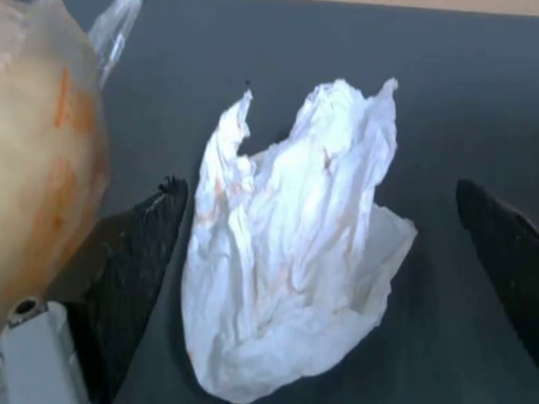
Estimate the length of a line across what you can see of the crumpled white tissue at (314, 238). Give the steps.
True span ≈ 8.1 cm
Endpoints: (186, 255), (415, 226)
Span in pixels = √((415 - 186)² + (255 - 226)²) = 231 px
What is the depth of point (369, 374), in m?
0.114
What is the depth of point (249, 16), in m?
0.189
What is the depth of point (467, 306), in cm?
13.1
